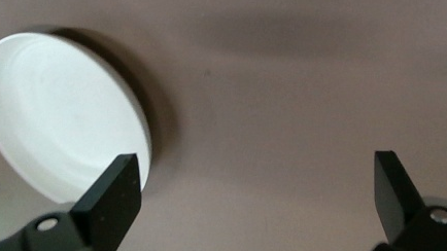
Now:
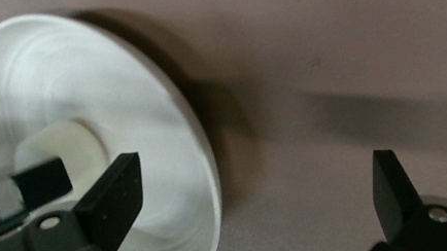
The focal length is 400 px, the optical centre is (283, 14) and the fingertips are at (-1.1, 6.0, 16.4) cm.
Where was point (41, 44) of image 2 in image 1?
[33, 48]
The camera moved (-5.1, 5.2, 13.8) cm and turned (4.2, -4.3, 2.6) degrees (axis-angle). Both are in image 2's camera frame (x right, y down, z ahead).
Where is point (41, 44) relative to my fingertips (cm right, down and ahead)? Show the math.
In image 1: (33, 48)
Lens distortion: small
Corrected for the turn = (33, 48) rotated by (-4.2, 4.3, -2.6) degrees = (73, 86)
Disparity in y = 86 - 44 = 42 px
Pixels from centre = 86 - 14 = 72 px
Depth = (focal length * move down - pixels from centre * move ahead) / disparity = (400 * 5.2 - 72 * 13.8) / 42 = (2080 - 993.6) / 42 = 1086.4 / 42 = 25.9 cm
Right of the camera ≈ -15.8 cm
Down from the camera ≈ 2.0 cm
Offset = (right, down, depth) - fingertips = (-15.8, 2.0, 25.9) - (-1.1, 6.0, 16.4) = (-14.7, -4.0, 9.5) cm
Between the fingers? no
